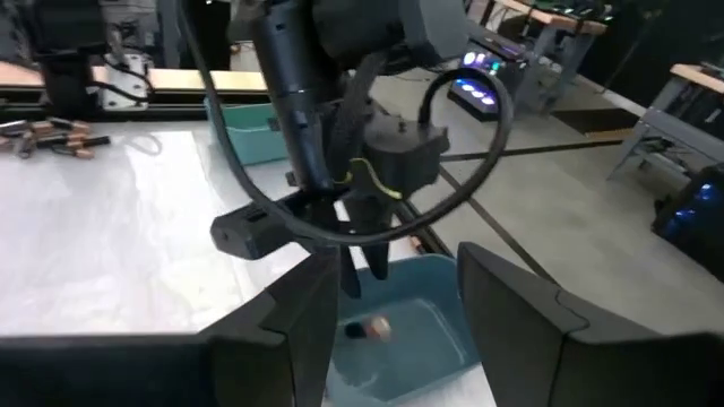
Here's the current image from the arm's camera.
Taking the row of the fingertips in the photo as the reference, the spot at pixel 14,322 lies below it.
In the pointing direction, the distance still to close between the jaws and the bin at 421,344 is 18.2 centimetres.
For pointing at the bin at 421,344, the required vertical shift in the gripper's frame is down.
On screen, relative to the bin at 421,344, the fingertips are higher.
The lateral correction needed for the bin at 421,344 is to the right.
